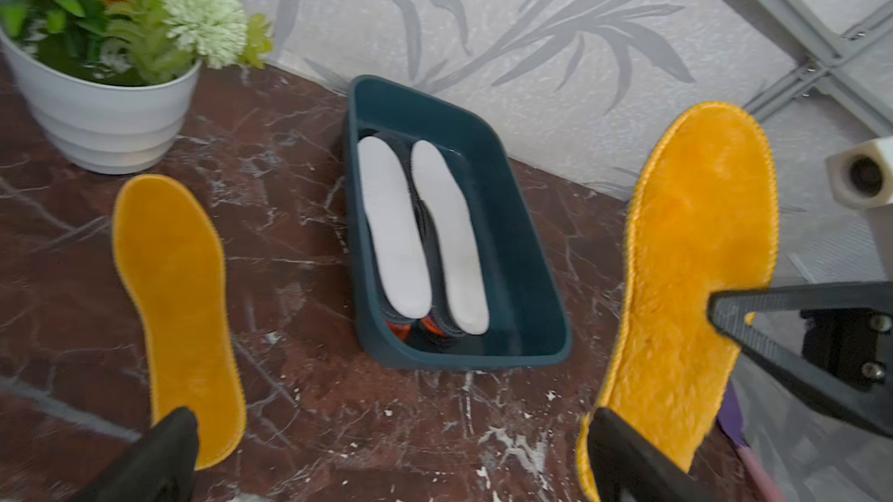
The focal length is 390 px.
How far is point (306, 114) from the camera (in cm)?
51.5
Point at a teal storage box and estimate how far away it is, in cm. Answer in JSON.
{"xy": [527, 338], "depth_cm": 45.6}
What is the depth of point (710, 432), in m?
0.56
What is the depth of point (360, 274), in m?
0.35
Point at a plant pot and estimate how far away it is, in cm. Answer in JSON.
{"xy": [113, 128], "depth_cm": 29.3}
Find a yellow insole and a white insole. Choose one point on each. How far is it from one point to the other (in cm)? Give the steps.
Yellow insole: at (170, 262), depth: about 32.7 cm
White insole: at (435, 182), depth: about 47.7 cm
Offset in the image plane: about 25.0 cm
Depth offset = 47.7 - 32.7 = 15.0 cm
Straight-line distance = sqrt(offset in the image plane^2 + depth offset^2) = sqrt(25.0^2 + 15.0^2) = 29.2 cm
